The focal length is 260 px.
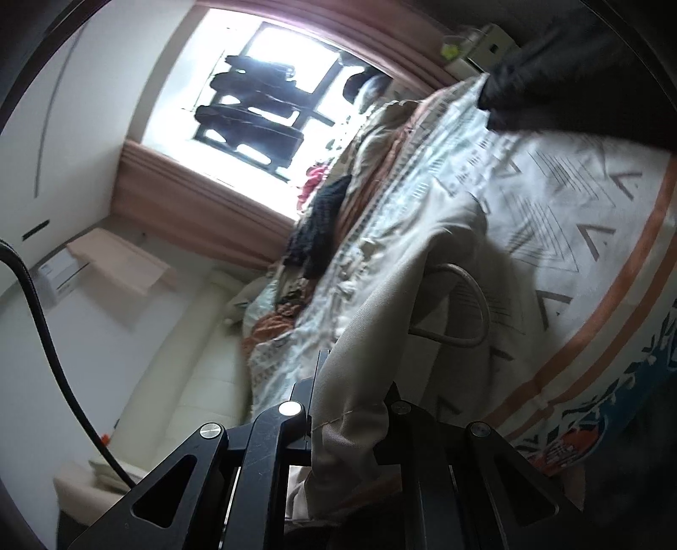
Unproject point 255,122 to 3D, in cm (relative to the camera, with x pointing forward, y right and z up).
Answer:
(176.9, -71.4, 142.4)

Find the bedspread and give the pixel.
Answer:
[562,198]

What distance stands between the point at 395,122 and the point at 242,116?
4.811 feet

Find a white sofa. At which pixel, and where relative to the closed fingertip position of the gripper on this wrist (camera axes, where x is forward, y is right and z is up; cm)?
(177,372), offset (116.6, -97.8, -44.6)

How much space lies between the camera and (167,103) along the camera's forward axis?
4.836ft

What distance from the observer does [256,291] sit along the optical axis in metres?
1.77

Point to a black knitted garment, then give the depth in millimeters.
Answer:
[317, 228], 1168 millimeters

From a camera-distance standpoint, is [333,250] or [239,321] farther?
[239,321]

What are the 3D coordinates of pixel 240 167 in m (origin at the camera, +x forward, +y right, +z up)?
(2.358, -1.039, 1.297)

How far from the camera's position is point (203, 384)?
50.71 inches

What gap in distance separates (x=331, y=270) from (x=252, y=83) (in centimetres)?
185.8

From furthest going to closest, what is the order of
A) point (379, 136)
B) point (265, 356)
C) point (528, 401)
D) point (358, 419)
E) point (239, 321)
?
point (239, 321)
point (265, 356)
point (379, 136)
point (528, 401)
point (358, 419)

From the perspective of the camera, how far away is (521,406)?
0.545 ft

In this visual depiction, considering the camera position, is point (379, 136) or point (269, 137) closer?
point (379, 136)

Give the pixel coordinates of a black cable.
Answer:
(48, 339)

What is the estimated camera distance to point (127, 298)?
56.31 inches

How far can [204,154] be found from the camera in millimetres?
2151

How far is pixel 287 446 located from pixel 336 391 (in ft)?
0.08

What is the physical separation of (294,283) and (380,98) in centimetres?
134.0

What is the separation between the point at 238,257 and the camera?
197.7 cm

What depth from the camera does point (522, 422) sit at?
15.9 centimetres
